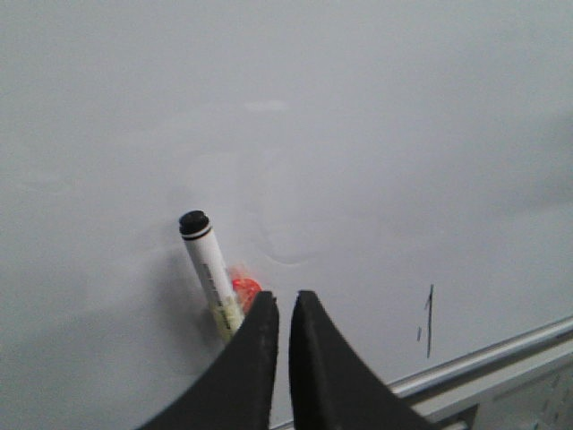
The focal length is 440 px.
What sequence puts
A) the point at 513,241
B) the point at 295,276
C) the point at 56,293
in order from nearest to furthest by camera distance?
1. the point at 56,293
2. the point at 295,276
3. the point at 513,241

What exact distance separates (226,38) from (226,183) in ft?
0.23

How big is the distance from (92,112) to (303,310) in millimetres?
138

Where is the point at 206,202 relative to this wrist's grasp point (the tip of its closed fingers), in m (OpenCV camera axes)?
(-0.041, -0.030, 0.111)

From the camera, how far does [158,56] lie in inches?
7.52

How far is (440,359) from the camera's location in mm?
382

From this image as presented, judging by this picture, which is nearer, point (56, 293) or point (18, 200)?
point (18, 200)

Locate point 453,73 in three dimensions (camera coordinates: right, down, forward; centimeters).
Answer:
(9.8, -7.3, 26.2)

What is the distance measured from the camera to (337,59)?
0.23 meters

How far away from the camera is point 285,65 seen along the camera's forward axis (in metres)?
0.22

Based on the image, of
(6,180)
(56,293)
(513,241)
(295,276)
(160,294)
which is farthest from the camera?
(513,241)

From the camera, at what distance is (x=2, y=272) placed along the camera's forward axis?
0.649ft

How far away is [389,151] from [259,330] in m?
0.20

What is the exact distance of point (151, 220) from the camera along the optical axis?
8.59 inches

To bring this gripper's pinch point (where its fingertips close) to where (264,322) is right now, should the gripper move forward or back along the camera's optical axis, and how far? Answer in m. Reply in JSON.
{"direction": "back", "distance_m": 0.023}

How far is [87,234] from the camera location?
8.16 inches

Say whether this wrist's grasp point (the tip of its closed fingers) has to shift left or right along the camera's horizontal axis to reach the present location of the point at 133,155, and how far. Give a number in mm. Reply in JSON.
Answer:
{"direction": "left", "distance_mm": 70}

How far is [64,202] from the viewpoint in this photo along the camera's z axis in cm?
19.7

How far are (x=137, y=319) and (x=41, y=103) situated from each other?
11.8 cm

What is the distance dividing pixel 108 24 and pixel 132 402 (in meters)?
0.20

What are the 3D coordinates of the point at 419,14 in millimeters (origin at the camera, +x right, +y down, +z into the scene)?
(70, -97, 237)

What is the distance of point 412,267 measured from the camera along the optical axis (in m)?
0.31

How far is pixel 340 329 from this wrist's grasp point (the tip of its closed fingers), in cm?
20.3

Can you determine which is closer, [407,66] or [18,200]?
[18,200]

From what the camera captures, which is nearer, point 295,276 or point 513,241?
point 295,276

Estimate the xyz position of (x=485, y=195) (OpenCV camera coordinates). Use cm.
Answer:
(14.2, -0.1, 31.8)

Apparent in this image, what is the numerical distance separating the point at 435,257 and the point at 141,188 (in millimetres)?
215
